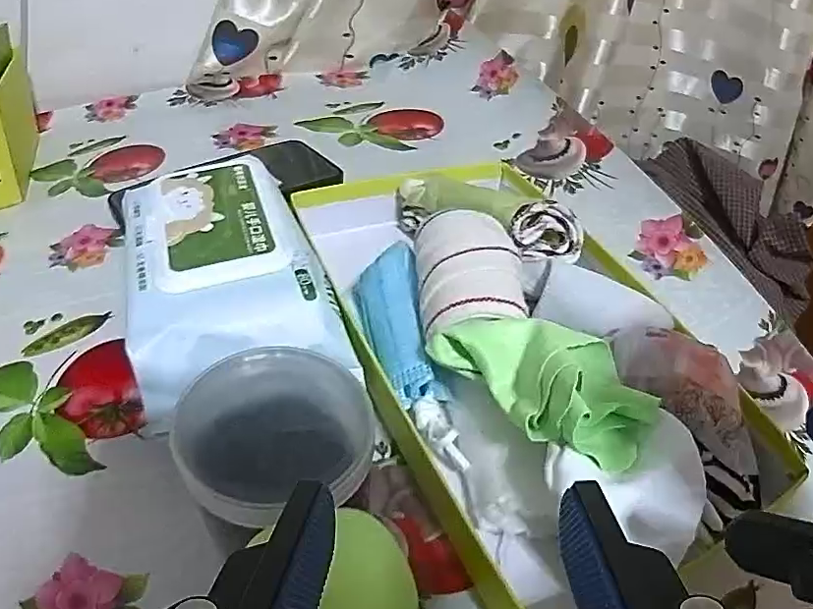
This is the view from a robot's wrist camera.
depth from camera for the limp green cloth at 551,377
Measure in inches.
The camera is 8.1 in from the limp green cloth at 551,377.
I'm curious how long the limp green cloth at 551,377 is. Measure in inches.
I make the limp green cloth at 551,377 about 3.5 in.
